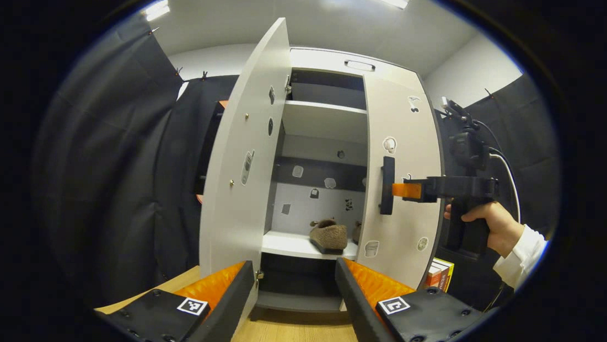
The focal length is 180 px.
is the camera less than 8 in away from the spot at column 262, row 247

Nope

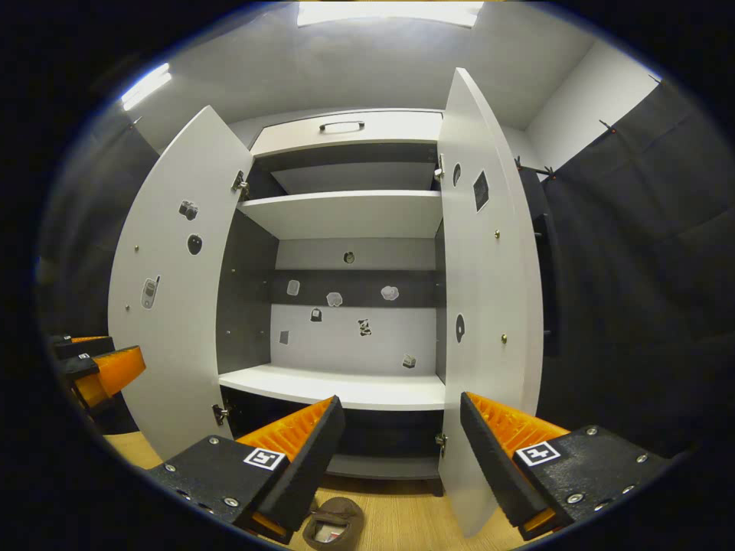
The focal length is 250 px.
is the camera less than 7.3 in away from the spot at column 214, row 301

Nope

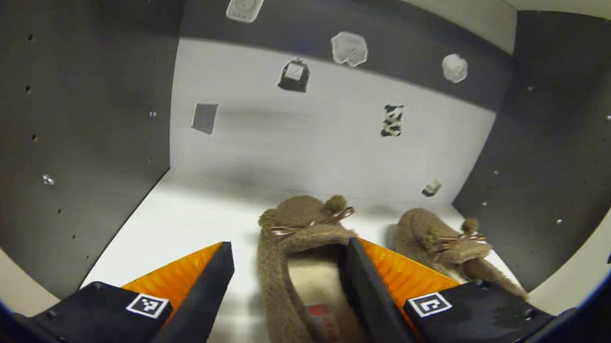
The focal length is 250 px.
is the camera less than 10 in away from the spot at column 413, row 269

Yep

